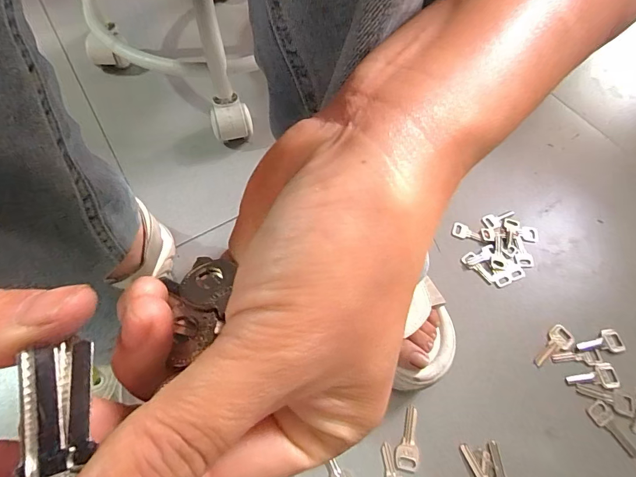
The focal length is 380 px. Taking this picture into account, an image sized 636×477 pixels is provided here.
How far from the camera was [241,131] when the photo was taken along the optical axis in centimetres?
48.1

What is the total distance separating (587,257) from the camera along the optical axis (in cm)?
44.2

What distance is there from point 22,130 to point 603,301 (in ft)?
1.72

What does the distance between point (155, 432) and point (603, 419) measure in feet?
1.42

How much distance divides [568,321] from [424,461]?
21.4 cm

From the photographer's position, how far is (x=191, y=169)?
0.49 meters

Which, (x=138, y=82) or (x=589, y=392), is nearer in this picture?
(x=589, y=392)

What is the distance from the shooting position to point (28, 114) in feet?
0.61

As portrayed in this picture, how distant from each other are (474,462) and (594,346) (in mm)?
174

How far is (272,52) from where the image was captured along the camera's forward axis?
0.624ft

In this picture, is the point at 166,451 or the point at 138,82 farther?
the point at 138,82

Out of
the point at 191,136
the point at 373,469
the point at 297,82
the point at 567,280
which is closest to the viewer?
the point at 297,82

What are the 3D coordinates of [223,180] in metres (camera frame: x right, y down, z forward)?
(-0.118, -0.073, 0.481)

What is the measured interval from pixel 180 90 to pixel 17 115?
41.2cm

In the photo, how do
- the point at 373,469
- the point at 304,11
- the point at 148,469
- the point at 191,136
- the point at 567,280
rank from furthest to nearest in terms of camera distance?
1. the point at 191,136
2. the point at 567,280
3. the point at 373,469
4. the point at 304,11
5. the point at 148,469

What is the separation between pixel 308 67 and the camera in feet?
0.63

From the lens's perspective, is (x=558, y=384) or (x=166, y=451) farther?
(x=558, y=384)

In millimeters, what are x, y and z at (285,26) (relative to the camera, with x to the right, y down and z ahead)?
(-15, -97, 171)

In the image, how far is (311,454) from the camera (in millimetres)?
95

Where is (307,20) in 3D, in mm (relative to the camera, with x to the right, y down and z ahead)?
(-5, -97, 166)

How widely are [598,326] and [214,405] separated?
45.8 cm

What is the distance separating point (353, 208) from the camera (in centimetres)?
8.1

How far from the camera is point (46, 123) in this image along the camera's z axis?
0.643ft
